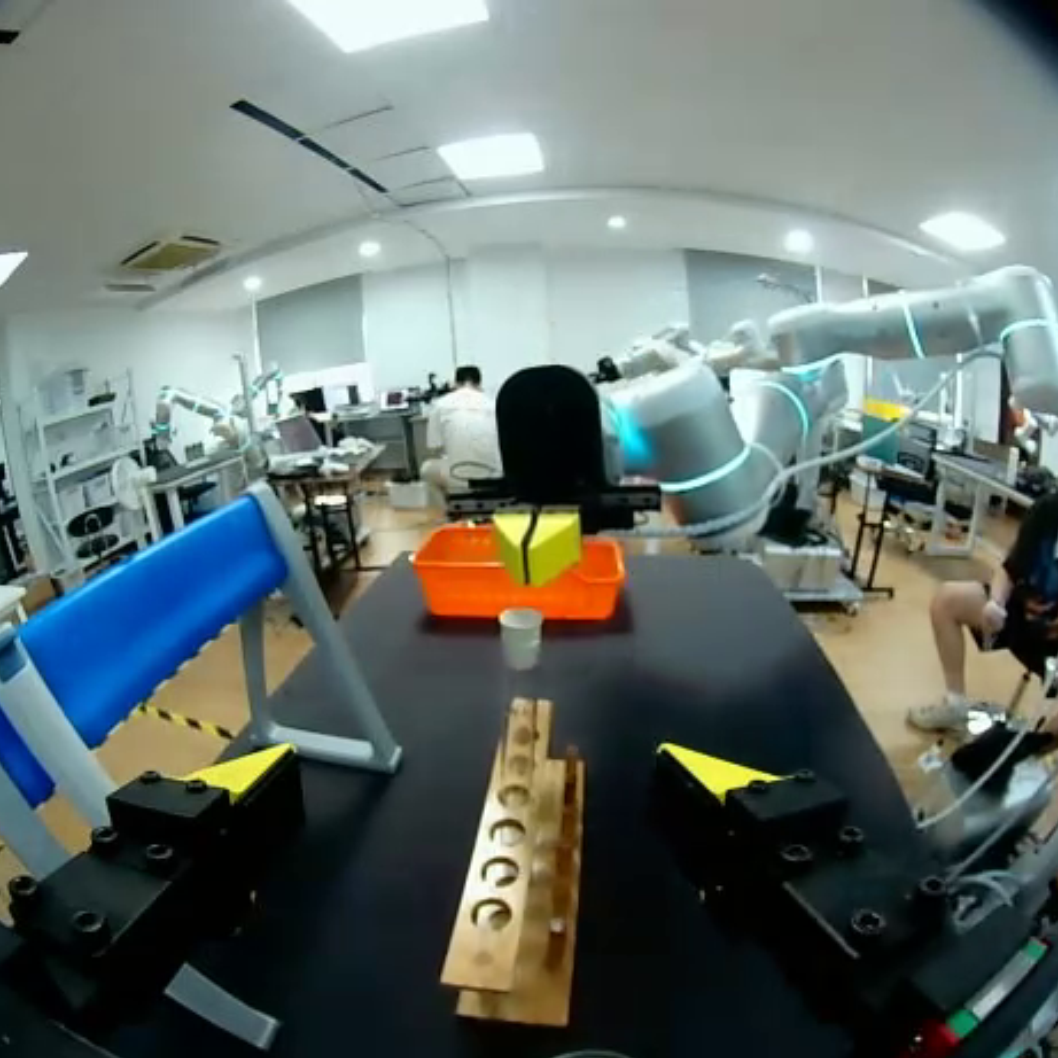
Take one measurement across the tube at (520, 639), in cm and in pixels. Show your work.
Physical size: about 7.2 cm
Edges: (520, 609), (520, 668)
Apparent size = 668 - 609 = 59 px
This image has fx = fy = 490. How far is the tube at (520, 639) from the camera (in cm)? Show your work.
Depth = focal length * physical size / apparent size = 490 * 7.2 / 59 = 59.8 cm
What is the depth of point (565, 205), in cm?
309.5
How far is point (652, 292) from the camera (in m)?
4.393
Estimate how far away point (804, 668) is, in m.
0.497
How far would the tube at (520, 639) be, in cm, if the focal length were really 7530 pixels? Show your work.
Depth = focal length * physical size / apparent size = 7530 * 7.2 / 59 = 918.9 cm
